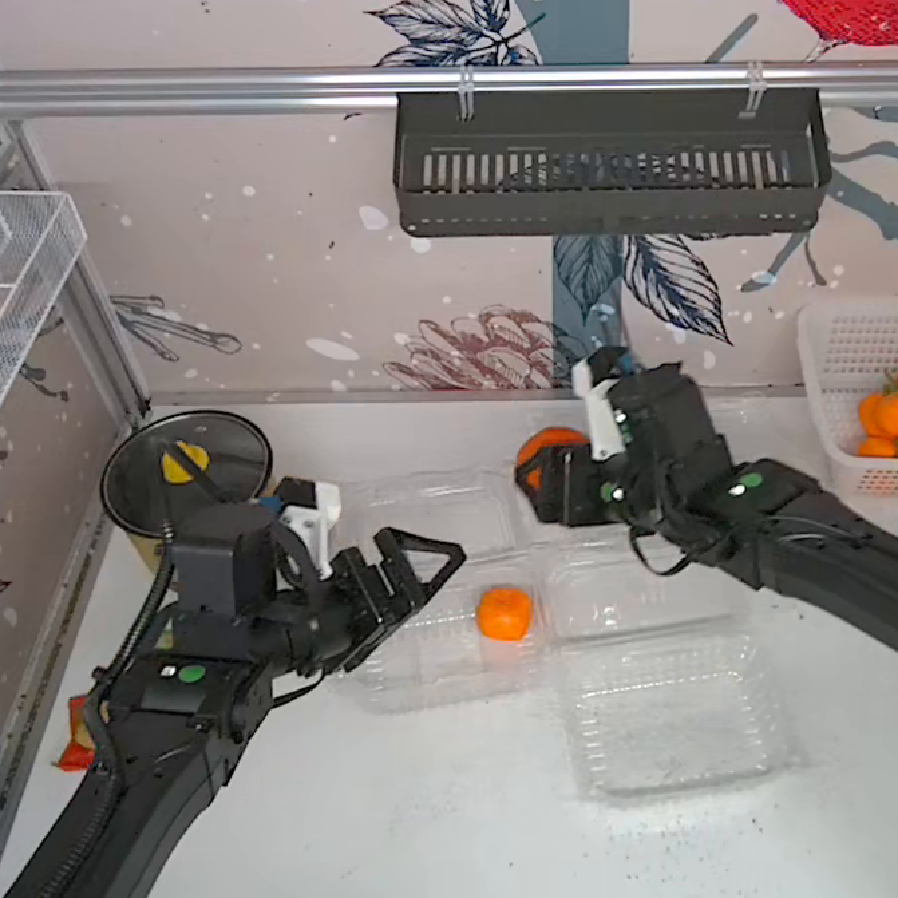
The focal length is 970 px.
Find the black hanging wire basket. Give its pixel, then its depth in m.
(724, 159), 0.956 m
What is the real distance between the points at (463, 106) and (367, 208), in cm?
20.2
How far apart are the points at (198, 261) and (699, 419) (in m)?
0.696
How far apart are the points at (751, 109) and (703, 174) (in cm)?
13.8
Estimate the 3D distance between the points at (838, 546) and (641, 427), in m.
0.164
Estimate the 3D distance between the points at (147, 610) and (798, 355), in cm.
78.9
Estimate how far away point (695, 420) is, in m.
0.688
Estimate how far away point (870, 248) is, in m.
1.131
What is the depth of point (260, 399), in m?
1.256
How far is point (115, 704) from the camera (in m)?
0.572
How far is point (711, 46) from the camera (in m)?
0.960
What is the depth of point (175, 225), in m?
1.097
